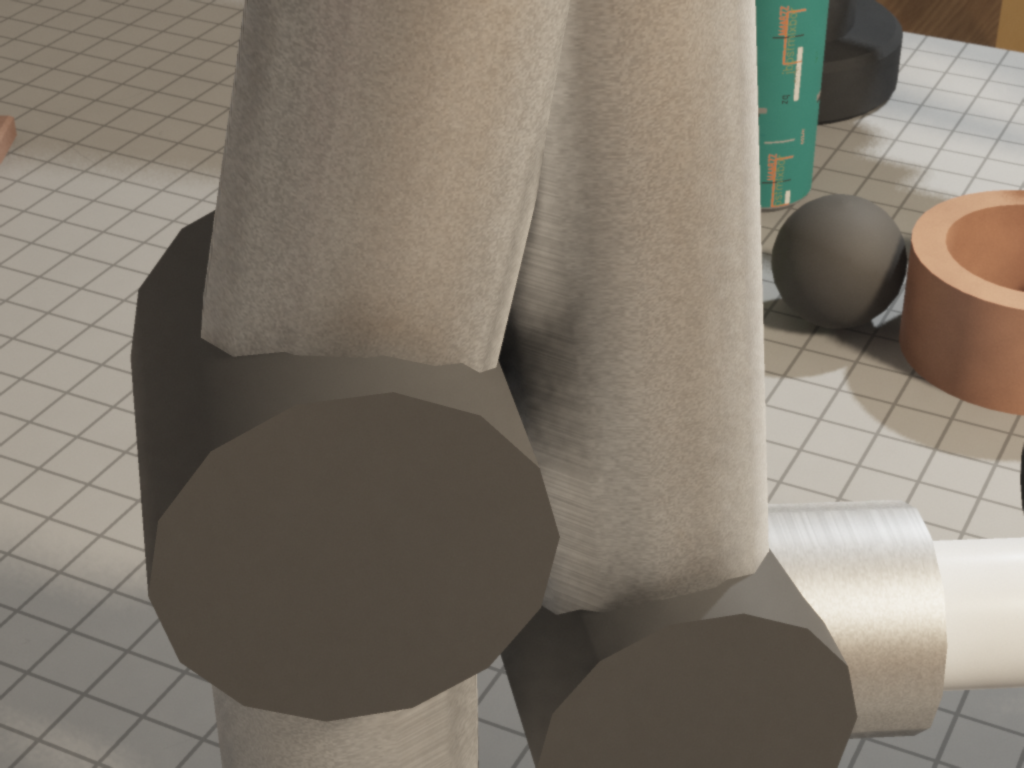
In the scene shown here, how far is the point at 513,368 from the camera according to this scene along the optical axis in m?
0.408

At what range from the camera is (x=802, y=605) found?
0.453 m

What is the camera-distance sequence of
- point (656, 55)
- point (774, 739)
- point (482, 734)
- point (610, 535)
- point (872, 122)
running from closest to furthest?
point (656, 55) < point (610, 535) < point (774, 739) < point (482, 734) < point (872, 122)

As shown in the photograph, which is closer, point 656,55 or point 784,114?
point 656,55

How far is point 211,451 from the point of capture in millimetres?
343

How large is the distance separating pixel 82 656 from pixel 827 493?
27.7 centimetres

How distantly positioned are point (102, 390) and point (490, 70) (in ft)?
1.506

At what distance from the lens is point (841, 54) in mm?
947

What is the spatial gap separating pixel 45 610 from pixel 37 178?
0.336 m

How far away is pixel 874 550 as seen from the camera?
471mm

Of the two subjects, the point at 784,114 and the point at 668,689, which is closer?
the point at 668,689

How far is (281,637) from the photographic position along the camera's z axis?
1.214 feet

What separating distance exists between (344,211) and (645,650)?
0.479ft

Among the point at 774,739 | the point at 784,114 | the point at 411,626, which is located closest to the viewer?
the point at 411,626

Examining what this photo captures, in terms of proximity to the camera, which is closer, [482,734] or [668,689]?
[668,689]

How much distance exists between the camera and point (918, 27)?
286.3 centimetres

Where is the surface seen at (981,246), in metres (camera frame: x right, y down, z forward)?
(0.201, -0.059, 0.790)

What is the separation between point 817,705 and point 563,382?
0.382ft

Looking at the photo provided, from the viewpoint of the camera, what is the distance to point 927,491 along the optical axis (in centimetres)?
69.3

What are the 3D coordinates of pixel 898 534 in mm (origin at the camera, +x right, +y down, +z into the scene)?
(100, 39, 476)

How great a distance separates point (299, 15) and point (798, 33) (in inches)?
21.05

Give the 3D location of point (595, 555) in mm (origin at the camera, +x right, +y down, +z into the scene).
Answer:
(19, 40, 430)

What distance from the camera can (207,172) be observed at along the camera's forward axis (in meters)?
0.917
